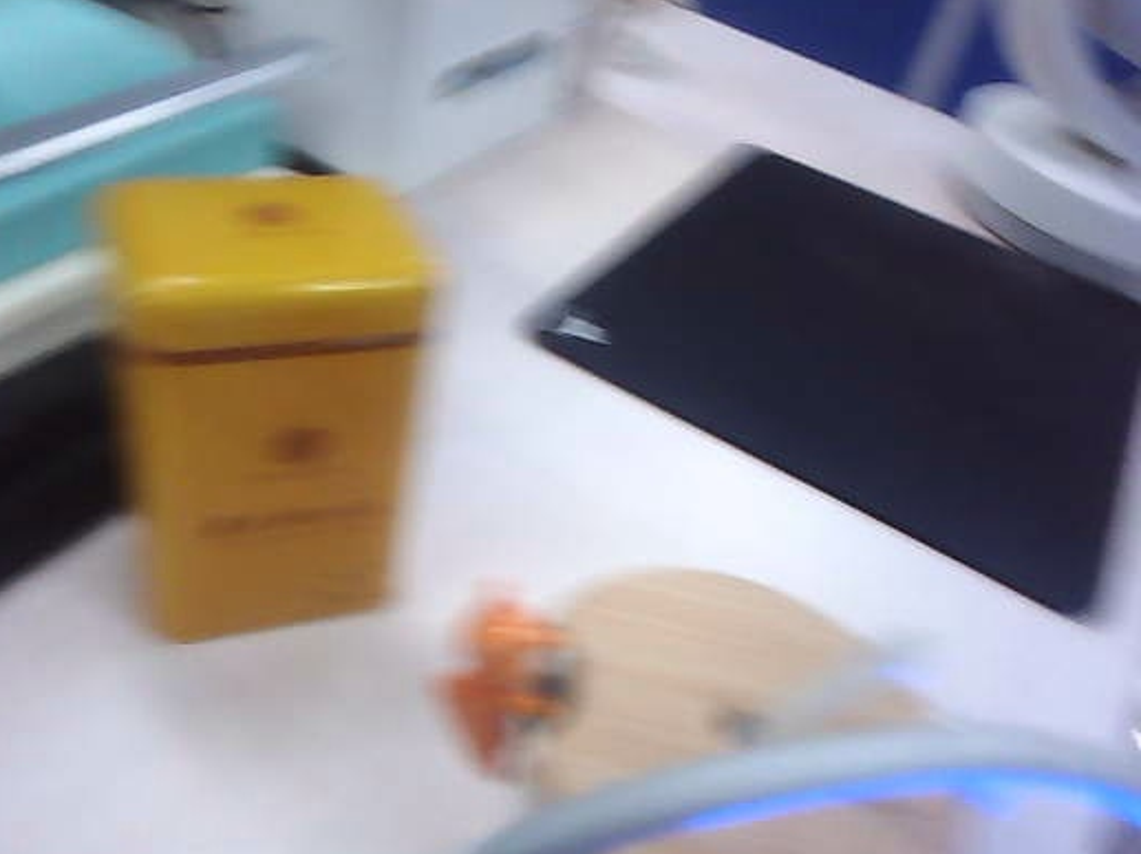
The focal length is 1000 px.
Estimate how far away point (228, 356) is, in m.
0.25
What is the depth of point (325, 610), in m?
0.34
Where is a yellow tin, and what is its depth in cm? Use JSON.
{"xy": [270, 296], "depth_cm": 24.7}
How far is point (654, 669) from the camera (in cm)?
24.3
